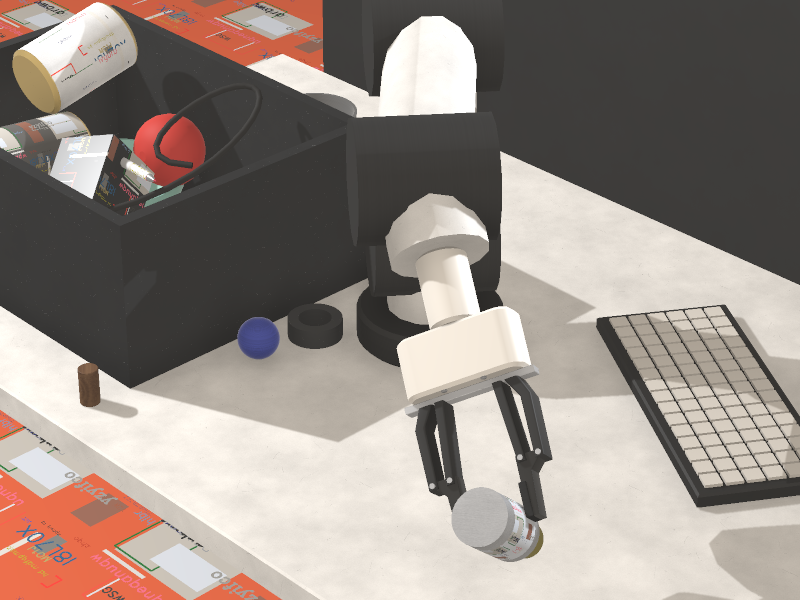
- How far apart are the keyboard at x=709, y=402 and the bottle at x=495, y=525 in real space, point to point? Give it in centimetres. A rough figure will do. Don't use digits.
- forty-one centimetres
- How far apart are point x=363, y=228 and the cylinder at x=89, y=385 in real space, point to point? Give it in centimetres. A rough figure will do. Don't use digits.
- thirty-six centimetres
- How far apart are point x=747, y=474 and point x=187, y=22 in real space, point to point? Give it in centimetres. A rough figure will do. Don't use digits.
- two hundred seventy-nine centimetres
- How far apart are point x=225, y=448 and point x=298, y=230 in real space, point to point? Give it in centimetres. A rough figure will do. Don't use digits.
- twenty-six centimetres
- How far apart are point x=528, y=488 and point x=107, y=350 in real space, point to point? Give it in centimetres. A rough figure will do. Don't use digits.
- fifty-two centimetres
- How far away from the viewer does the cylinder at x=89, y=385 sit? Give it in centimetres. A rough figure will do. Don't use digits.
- two hundred centimetres
